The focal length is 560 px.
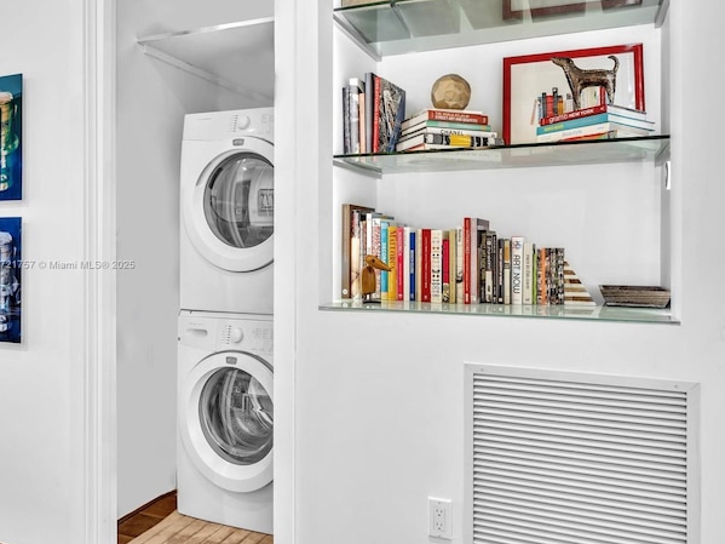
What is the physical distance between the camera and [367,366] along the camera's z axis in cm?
171

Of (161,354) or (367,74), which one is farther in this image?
(161,354)

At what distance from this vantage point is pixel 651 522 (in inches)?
56.8

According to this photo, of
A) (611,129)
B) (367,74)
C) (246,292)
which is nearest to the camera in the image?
(611,129)

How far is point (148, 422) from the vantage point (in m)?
2.52

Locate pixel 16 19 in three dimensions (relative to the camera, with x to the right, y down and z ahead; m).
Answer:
(-1.35, -0.98, 2.20)

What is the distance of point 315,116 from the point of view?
1.78 meters

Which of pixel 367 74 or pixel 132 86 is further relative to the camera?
pixel 132 86

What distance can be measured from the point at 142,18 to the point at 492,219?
167cm

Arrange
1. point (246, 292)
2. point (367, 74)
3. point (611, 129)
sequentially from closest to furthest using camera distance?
point (611, 129), point (367, 74), point (246, 292)

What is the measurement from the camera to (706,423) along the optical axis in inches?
54.3

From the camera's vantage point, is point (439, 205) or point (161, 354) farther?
point (161, 354)

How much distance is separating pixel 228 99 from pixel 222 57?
51 cm

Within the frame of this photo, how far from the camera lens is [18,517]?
7.49ft

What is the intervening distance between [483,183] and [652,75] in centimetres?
66

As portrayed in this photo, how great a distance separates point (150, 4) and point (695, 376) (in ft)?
7.91

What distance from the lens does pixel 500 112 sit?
207 cm

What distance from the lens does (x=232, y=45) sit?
2.37 meters

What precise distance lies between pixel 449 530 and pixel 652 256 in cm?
110

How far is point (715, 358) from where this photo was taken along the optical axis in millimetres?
1371

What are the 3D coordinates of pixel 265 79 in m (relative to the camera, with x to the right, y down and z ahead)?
(-0.50, -0.99, 2.89)

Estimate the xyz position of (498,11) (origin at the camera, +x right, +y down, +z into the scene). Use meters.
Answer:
(0.45, -0.87, 1.87)

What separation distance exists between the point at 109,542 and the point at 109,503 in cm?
15
